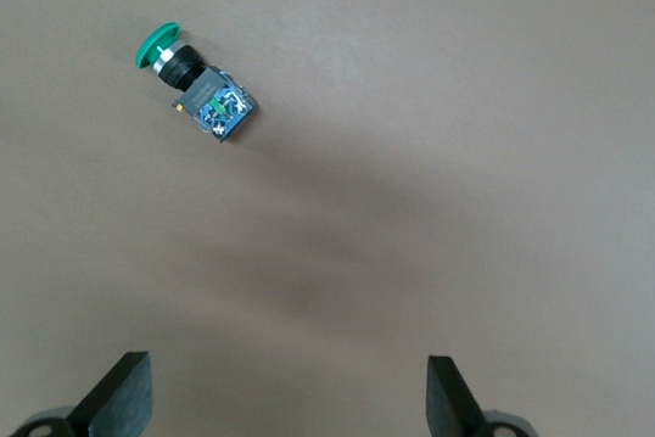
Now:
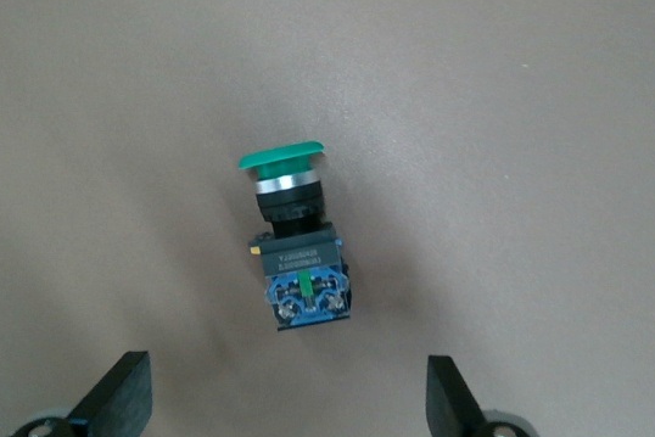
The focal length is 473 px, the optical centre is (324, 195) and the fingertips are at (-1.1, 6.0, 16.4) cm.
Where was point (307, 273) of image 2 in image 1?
[214, 99]
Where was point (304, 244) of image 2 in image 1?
[201, 83]
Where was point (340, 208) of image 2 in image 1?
[220, 58]
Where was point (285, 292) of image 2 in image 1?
[210, 119]
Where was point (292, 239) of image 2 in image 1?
[193, 85]
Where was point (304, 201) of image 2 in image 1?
[184, 59]
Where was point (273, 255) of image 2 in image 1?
[189, 101]
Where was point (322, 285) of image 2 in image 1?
[227, 101]
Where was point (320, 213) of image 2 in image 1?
[200, 62]
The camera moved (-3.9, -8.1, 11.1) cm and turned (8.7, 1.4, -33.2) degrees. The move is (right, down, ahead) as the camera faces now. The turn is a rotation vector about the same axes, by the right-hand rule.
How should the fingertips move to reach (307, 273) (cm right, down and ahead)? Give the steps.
Same point in image 1: (214, 99)
Lens distortion: small
With the camera's turn undone = (214, 99) rotated by (-8.7, -1.4, 33.2) degrees = (255, 122)
Disparity in y = 122 - 273 = -151 px
Pixels from centre = 122 - 195 = -73 px
Depth = (focal length * move down - pixels from centre * move ahead) / disparity = (473 * (-8.1) - (-73) * 11.1) / (-151) = (-3831.3 - (-810.3)) / (-151) = -3021 / (-151) = 20.0 cm
Right of the camera = (x - centre x) * depth / focal length = (307 - 324) * 20.0 / 473 = -0.7 cm
Down from the camera = (y - centre y) * depth / focal length = (273 - 195) * 20.0 / 473 = 3.3 cm
Offset = (right, down, depth) - fingertips = (-0.7, 3.3, 20.0) - (-1.1, 6.0, 16.4) = (0.4, -2.7, 3.6) cm
Between the fingers? no
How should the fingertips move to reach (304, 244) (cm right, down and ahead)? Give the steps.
Same point in image 1: (201, 83)
Lens distortion: small
With the camera's turn undone = (201, 83) rotated by (-8.7, -1.4, 33.2) degrees = (253, 102)
Disparity in y = 102 - 244 = -142 px
Pixels from centre = 102 - 195 = -93 px
Depth = (focal length * move down - pixels from centre * move ahead) / disparity = (473 * (-8.1) - (-93) * 11.1) / (-142) = (-3831.3 - (-1032.3)) / (-142) = -2799 / (-142) = 19.7 cm
Right of the camera = (x - centre x) * depth / focal length = (304 - 324) * 19.7 / 473 = -0.8 cm
Down from the camera = (y - centre y) * depth / focal length = (244 - 195) * 19.7 / 473 = 2.0 cm
Offset = (right, down, depth) - fingertips = (-0.8, 2.0, 19.7) - (-1.1, 6.0, 16.4) = (0.3, -4.0, 3.3) cm
Between the fingers? no
